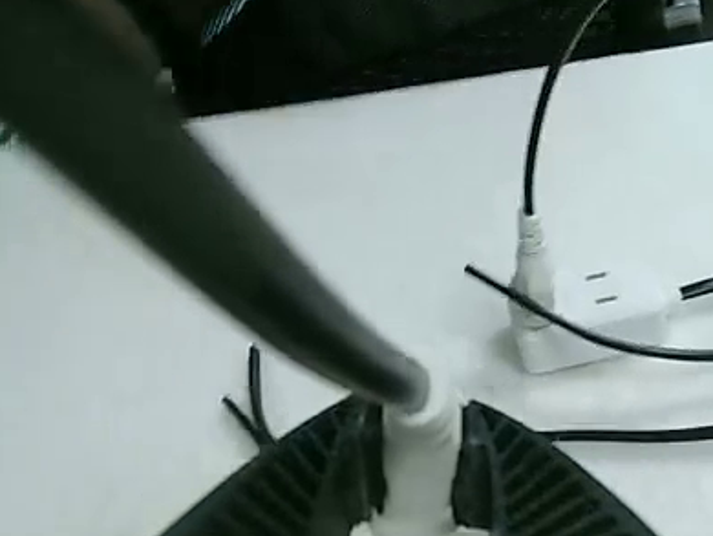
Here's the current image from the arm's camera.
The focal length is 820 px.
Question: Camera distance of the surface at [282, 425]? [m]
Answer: 0.290 m.

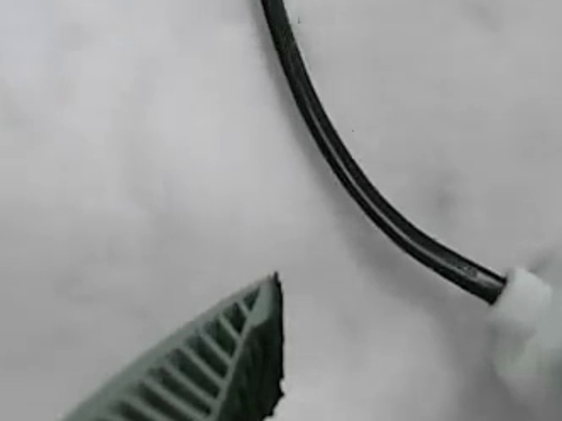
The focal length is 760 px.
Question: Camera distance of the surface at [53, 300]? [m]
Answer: 0.159 m.

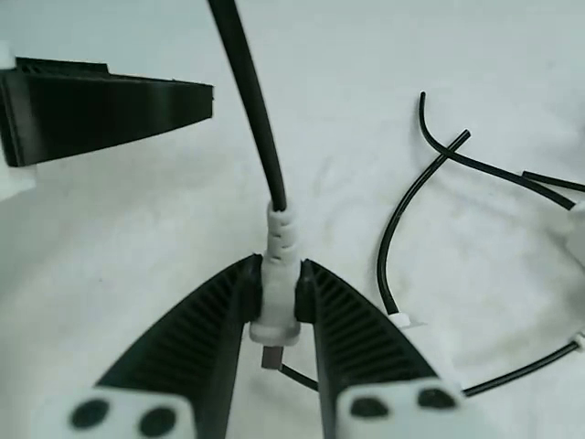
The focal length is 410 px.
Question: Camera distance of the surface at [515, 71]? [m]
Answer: 0.278 m.

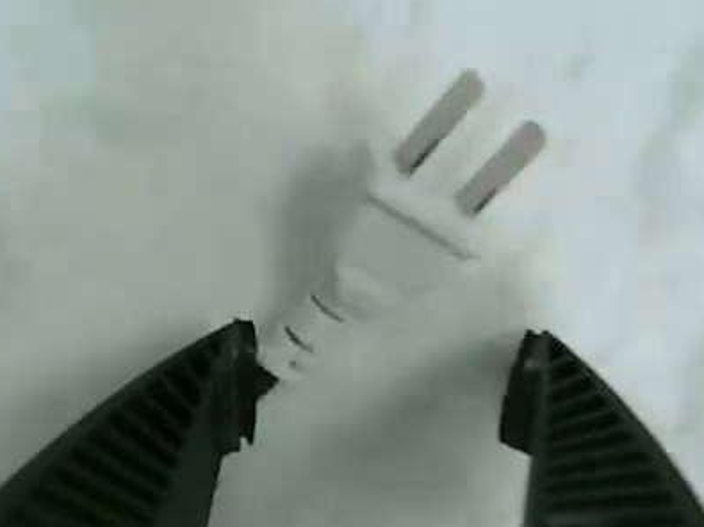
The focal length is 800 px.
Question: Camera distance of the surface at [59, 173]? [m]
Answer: 0.146 m.

